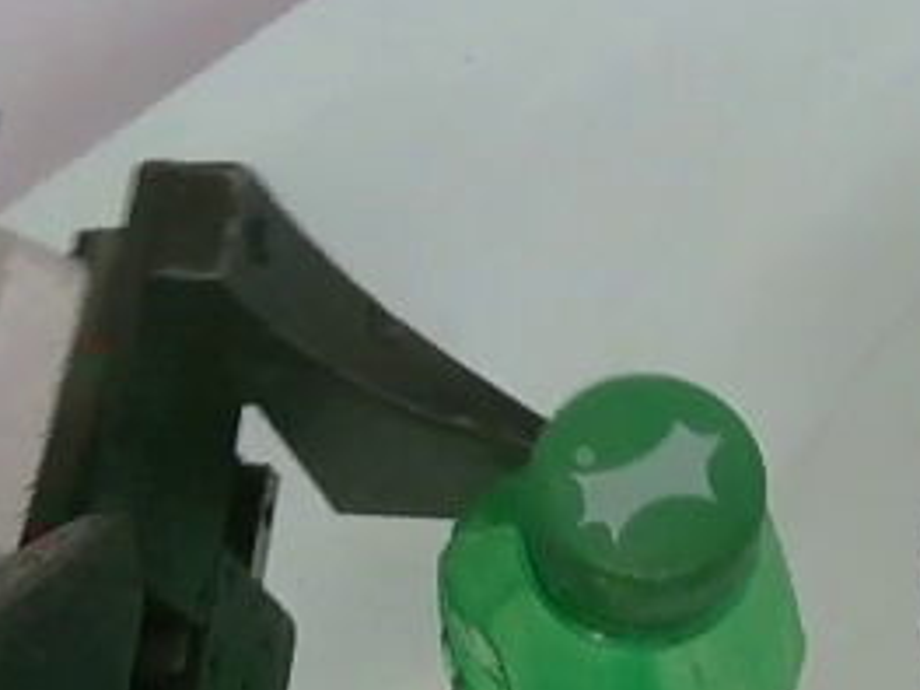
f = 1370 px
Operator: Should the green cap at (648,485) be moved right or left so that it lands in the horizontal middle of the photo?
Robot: left
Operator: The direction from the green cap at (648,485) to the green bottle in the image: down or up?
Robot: down
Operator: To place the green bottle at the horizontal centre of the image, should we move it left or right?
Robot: left
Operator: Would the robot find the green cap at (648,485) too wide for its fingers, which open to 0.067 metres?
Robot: no
